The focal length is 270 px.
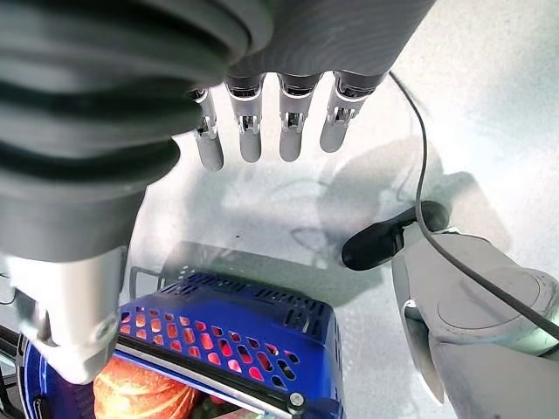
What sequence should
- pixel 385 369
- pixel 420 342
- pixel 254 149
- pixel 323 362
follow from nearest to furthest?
pixel 254 149 < pixel 420 342 < pixel 323 362 < pixel 385 369

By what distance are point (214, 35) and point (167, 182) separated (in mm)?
719

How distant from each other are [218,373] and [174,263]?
505mm

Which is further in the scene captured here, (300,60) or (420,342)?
(420,342)

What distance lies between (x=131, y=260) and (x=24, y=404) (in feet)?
1.48

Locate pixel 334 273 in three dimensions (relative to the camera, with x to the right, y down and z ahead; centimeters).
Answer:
(15.3, 11.6, 62.7)

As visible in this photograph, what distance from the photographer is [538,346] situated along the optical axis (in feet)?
0.57

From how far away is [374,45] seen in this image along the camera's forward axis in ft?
0.27

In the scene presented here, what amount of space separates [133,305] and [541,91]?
30.39 inches

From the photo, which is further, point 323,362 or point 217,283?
point 217,283

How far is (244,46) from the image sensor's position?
2.43 inches

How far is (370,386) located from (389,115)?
59.8 centimetres

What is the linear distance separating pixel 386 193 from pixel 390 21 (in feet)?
1.75

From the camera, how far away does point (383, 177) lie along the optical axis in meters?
0.56

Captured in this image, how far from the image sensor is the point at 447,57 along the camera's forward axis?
1.634 feet

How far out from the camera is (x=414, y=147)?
0.54 m

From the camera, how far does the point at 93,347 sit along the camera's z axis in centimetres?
7.6

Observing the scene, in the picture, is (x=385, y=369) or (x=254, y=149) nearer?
(x=254, y=149)

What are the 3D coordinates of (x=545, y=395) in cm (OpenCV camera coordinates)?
(14.3, 8.9, 14.0)

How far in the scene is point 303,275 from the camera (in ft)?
2.13

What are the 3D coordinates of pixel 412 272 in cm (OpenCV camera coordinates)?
(16.2, 5.6, 31.2)

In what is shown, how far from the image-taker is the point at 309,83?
0.14 m

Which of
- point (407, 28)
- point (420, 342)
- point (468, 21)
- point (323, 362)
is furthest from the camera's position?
point (468, 21)
